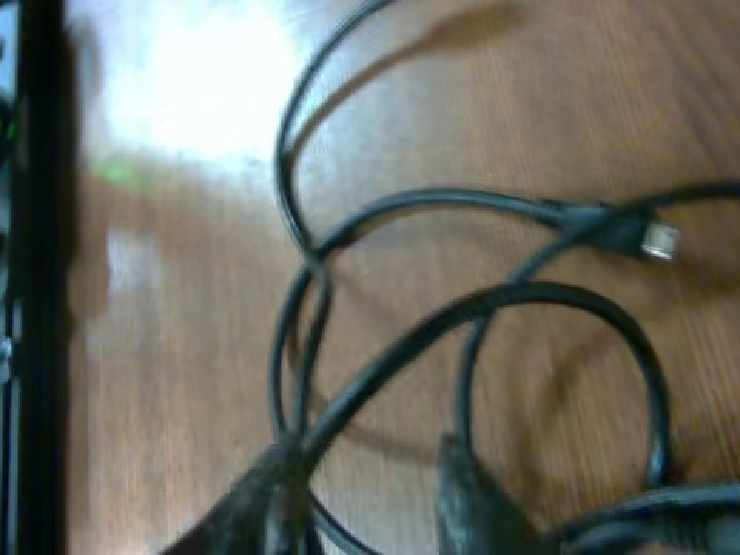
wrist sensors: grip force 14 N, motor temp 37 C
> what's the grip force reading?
Grip force is reading 14 N.
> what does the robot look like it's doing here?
Probably reaching for or handling cables
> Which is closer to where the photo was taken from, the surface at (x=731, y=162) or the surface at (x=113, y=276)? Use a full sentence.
Between the surface at (x=113, y=276) and the surface at (x=731, y=162), the nearer to the camera turns out to be the surface at (x=731, y=162).
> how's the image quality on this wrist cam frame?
It's soft and grainy, with a bright glare patch washing out the upper left of the surface.
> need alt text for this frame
Dark cables, one with a metal-tipped connector, lie in loose loops on a brown wood-grain surface.
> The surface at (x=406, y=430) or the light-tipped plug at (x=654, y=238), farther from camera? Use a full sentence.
In terms of distance to the camera, between the surface at (x=406, y=430) and the light-tipped plug at (x=654, y=238) the larger belongs to the surface at (x=406, y=430).
